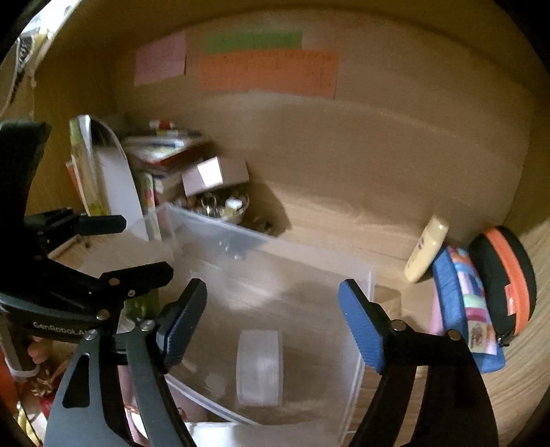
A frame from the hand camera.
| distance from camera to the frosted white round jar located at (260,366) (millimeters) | 170 |
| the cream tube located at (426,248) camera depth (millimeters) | 222 |
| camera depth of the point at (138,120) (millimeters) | 335 |
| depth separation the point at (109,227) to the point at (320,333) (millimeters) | 36 |
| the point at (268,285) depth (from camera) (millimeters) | 248 |
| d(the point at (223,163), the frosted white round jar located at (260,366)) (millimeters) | 239 |
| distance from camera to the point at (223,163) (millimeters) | 262 |
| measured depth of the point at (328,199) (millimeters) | 297 |
